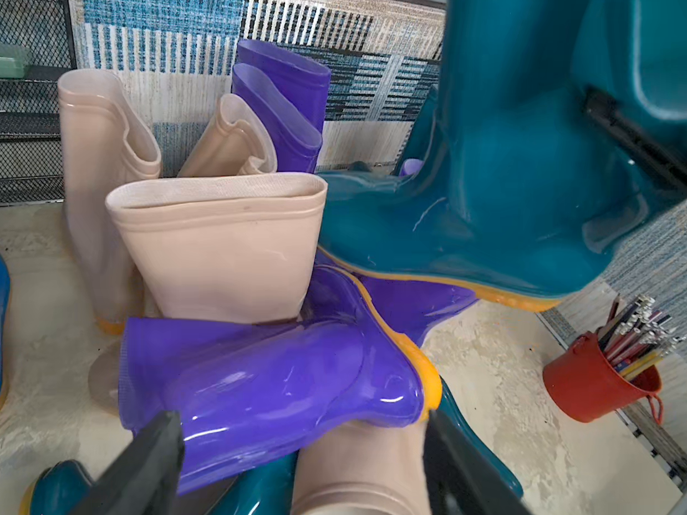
### Camera distance of pixel (149, 414) in cm?
23.7

### Which of these two is further from the camera: pixel (90, 302), pixel (286, 162)?
pixel (90, 302)

### From where this photo was taken, how far away is pixel (106, 242) in cm?
37.9

